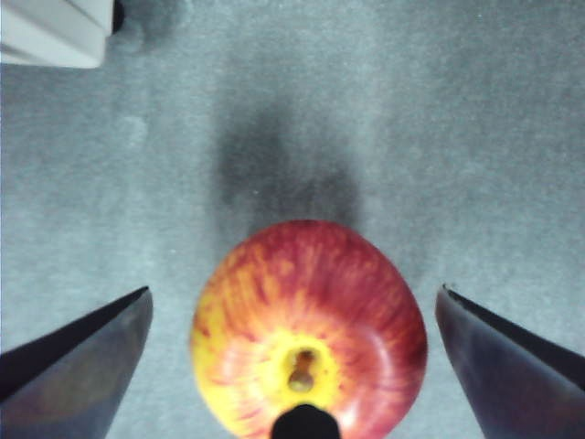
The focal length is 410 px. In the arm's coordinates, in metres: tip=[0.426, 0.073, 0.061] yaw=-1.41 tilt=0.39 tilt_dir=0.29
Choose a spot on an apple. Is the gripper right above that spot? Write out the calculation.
Apple: at (310, 329)
Going straight down, the gripper lands at: (299, 297)
Gap right in the image ≈ 0.004 m
Gap up in the image ≈ -0.005 m
Image right, in the arm's axes = (cos(yaw), sin(yaw)) = (cos(-1.41), sin(-1.41)) = (0.160, -0.987)
Image up, in the arm's axes = (-sin(yaw), cos(yaw)) = (0.987, 0.160)
Move = gap right · image right + gap up · image up = 0.004 · (0.160, -0.987) + (-0.005) · (0.987, 0.160) = (-0.004, -0.005) m
New position = tip + move = (0.426, 0.073) + (-0.004, -0.005) = (0.422, 0.068) m
Length of the move = √((-0.004)² + (-0.005)²) = 0.006 m
Lined up (within 0.02 m)? 0.006 < 0.02, so yes
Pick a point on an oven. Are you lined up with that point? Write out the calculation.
Oven: at (55, 32)
Going straight down, the gripper lands at: (299, 297)
Gap right in the image ≈ -0.071 m
Gap up in the image ≈ 0.078 m
Image right, in the arm's axes = (cos(yaw), sin(yaw)) = (cos(-1.41), sin(-1.41)) = (0.160, -0.987)
Image up, in the arm's axes = (-sin(yaw), cos(yaw)) = (0.987, 0.160)
Move = gap right · image right + gap up · image up = -0.071 · (0.160, -0.987) + 0.078 · (0.987, 0.160) = (0.066, 0.083) m
New position = tip + move = (0.426, 0.073) + (0.066, 0.083) = (0.492, 0.156) m
Length of the move = √(0.066² + 0.083²) = 0.106 m
Lined up (within 0.02 m)? 0.106 ≥ 0.02, so no
